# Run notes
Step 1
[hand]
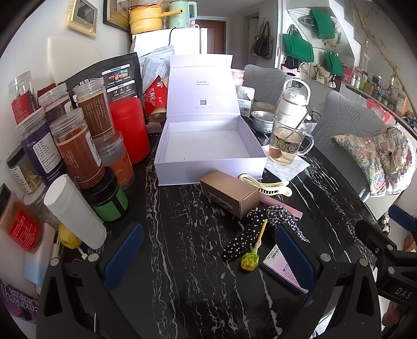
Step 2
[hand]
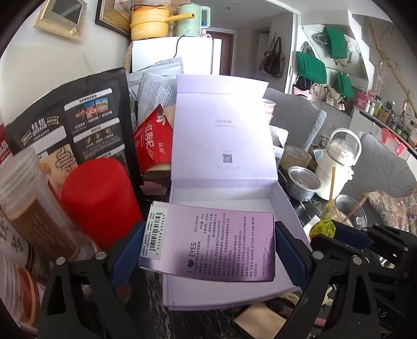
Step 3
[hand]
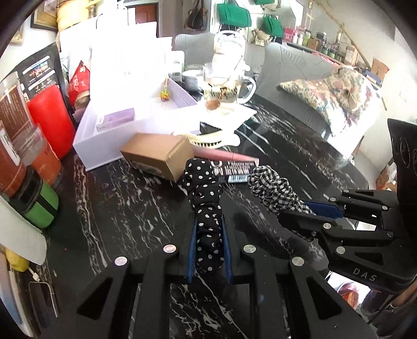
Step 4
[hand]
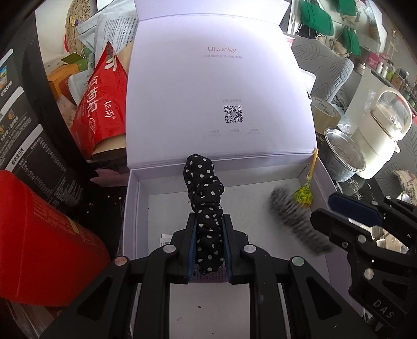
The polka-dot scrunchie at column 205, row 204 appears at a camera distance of 4.6 inches.
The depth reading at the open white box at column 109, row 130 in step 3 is 7.9 inches.
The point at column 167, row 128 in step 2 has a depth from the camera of 13.0 inches.
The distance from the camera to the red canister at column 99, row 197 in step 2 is 5.7 inches.
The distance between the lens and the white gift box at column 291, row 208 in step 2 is 10.5 inches.
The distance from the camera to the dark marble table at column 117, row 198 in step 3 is 7.7 inches.
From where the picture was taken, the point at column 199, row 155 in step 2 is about 12.5 inches away.
